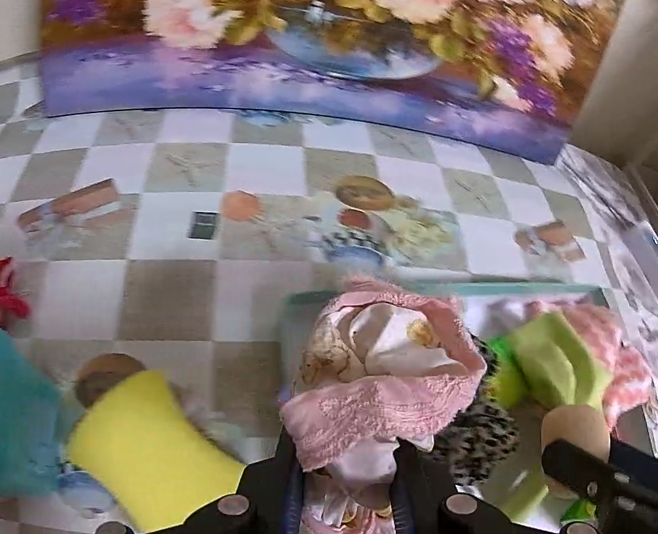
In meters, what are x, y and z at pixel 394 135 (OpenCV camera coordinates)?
(0.065, -0.135, 0.392)

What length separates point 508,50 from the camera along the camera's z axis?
0.346 m

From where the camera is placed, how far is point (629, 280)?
0.378m

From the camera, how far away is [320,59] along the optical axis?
34.4 cm

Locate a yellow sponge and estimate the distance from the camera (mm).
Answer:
(147,447), 173 mm

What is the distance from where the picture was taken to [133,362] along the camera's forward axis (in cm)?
22.4

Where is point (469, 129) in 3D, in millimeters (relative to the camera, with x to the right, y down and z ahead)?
(152, -156, 408)

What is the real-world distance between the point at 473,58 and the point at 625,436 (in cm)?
38.9

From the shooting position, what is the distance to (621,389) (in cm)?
23.5

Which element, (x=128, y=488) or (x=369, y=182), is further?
(x=369, y=182)

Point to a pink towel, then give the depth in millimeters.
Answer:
[382,395], 96 millimeters

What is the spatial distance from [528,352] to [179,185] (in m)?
0.289

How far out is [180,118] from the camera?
34.8 centimetres

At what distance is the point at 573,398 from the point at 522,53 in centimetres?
34.3

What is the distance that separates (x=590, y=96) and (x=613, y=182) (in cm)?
13.5

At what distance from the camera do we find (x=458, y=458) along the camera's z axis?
191mm

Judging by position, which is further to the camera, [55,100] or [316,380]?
[55,100]

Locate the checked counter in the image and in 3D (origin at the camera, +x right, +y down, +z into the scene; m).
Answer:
(186, 297), at (-0.094, 0.018, 0.255)

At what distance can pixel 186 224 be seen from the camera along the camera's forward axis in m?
0.285

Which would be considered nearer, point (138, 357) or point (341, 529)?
point (341, 529)

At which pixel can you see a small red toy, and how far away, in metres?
(0, 297), 0.201 metres
